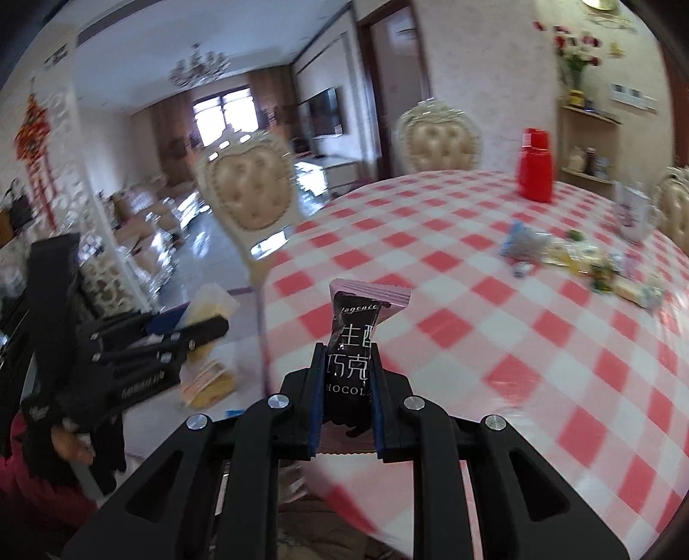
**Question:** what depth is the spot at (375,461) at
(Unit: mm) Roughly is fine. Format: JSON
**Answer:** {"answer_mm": 197}

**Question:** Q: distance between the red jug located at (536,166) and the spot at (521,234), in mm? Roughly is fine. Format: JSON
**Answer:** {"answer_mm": 444}

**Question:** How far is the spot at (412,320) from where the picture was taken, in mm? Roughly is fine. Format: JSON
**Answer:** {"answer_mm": 338}

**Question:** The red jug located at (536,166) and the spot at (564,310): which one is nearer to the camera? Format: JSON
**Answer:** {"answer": "spot at (564,310)"}

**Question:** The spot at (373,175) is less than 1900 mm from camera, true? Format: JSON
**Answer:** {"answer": false}

